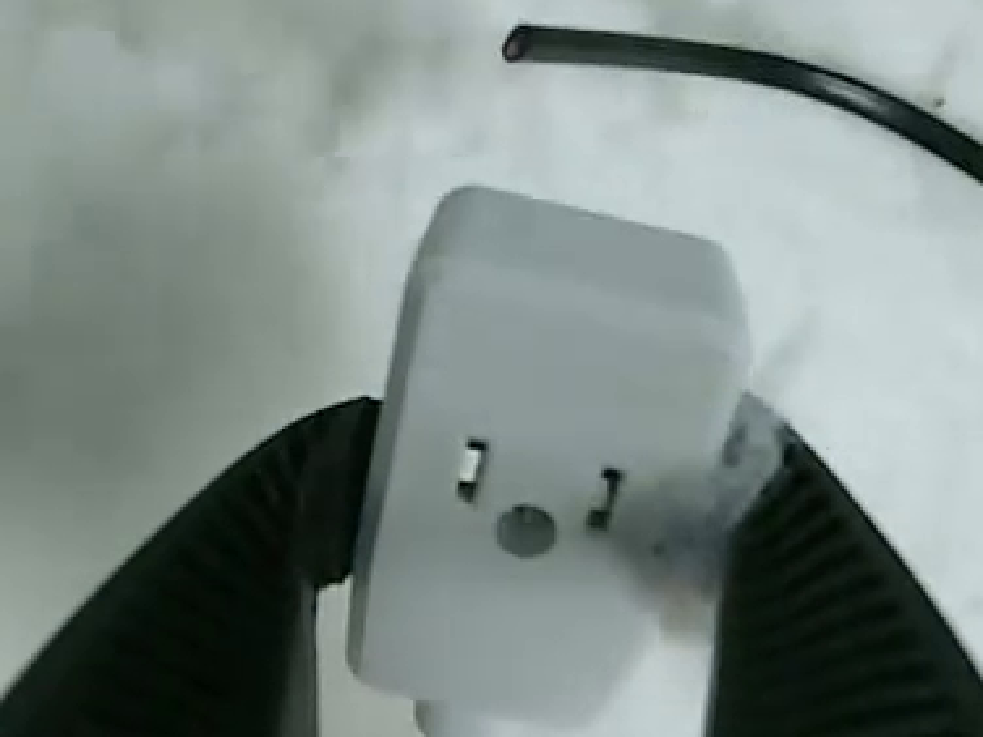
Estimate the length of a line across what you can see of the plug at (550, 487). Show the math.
True size ≈ 2.9 cm
Opposite edges: (376, 449), (664, 513)
Size in the image = √((664 − 376)² + (513 − 449)²) = 295 px
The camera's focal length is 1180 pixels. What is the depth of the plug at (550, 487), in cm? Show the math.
Distance = focal length × true size / size in the image = 1180 × 2.9 / 295 = 11.6 cm
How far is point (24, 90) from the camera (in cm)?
18.7
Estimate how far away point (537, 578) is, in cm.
11.8
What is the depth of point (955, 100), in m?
0.18
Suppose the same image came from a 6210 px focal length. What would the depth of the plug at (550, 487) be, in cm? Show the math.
Distance = focal length × true size / size in the image = 6210 × 2.9 / 295 = 61.0 cm
